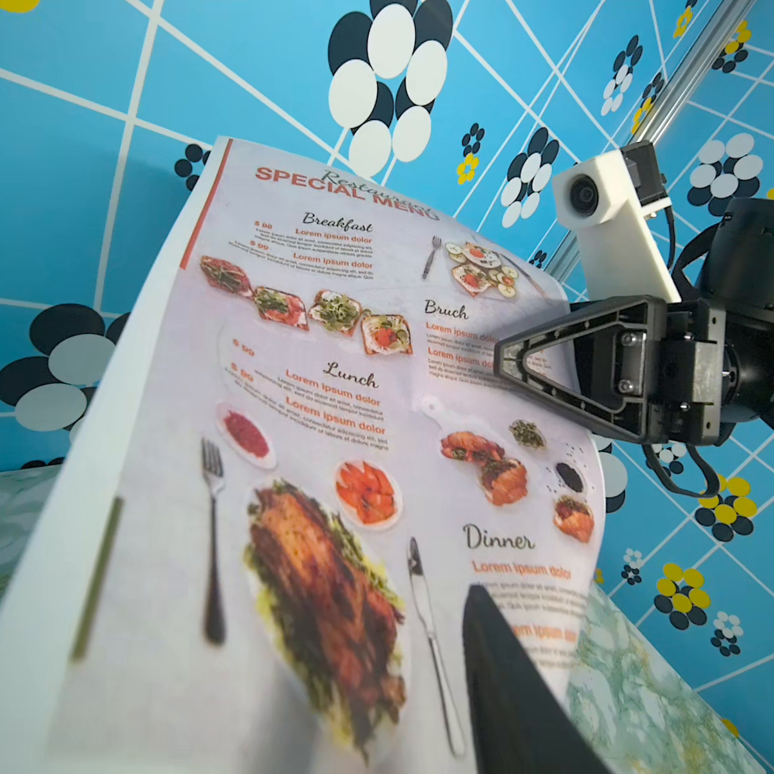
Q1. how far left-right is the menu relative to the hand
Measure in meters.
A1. 0.011 left

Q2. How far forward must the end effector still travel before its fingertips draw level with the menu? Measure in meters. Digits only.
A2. 0.057

